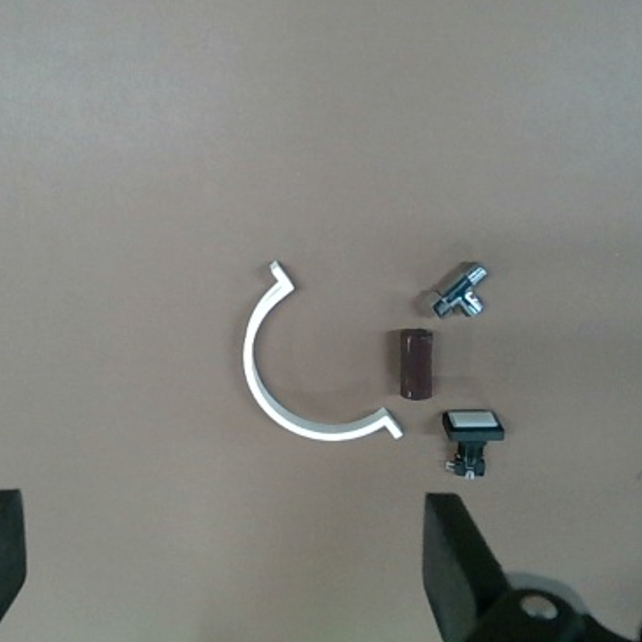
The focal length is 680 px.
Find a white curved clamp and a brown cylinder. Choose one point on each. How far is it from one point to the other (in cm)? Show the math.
White curved clamp: at (378, 420), depth: about 63.0 cm
Brown cylinder: at (413, 338), depth: about 61.5 cm
Difference across the image: about 8.3 cm
Depth difference = 63.0 - 61.5 = 1.5 cm
Total distance = sqrt(difference across the image^2 + depth difference^2) = sqrt(8.3^2 + 1.5^2) = 8.4 cm
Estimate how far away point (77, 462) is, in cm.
67.0
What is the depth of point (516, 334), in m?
0.635
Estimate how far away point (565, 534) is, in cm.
66.7
